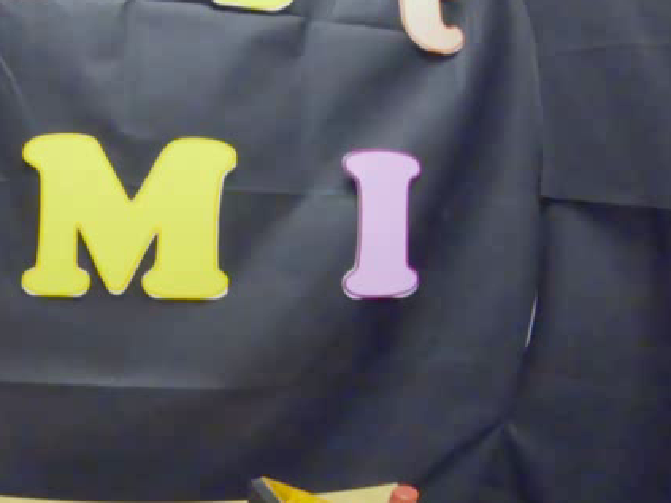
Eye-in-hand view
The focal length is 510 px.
[request] Can you tell how far the spot at pixel (x=218, y=319) is from the camera? Write numbers in words.
[reply] Thirty-three inches
[request] In the actual world, the spot at pixel (x=213, y=240) is how far from the spot at pixel (x=214, y=286)? Write numbers in words.
[reply] Three inches
[request] Depth to the spot at pixel (x=213, y=240), please. Write numbers in words.
[reply] Thirty-two inches
[request] I'd like the distance from the camera to the spot at pixel (x=92, y=440). Write numbers in words.
[reply] Twenty-nine inches
[request] Estimate the distance between the camera and the spot at pixel (x=441, y=389). Write numbers in words.
[reply] Forty-one inches
